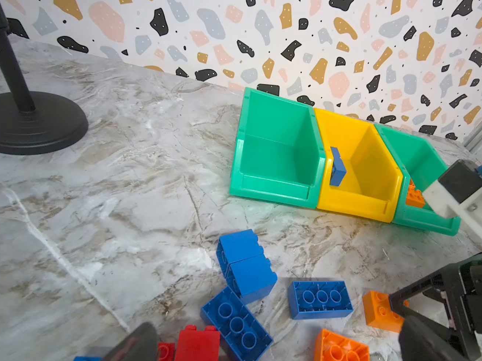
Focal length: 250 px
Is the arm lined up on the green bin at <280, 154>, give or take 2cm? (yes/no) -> No
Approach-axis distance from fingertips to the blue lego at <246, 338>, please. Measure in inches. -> About 3.0in
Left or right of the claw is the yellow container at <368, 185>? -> Right
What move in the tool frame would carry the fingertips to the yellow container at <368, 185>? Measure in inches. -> Right: 6.1in, then down: 3.6in, then forward: 12.6in
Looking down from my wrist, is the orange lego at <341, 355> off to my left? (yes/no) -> No
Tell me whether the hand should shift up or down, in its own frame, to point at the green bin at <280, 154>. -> Down
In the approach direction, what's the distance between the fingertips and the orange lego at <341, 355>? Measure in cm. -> About 7.3cm
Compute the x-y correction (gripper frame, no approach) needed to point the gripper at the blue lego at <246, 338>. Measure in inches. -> Left: 1.1in, then down: 4.5in
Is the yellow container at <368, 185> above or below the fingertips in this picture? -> Above
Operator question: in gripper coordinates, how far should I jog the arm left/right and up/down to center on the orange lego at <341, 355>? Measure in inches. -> Right: 2.3in, then down: 5.3in
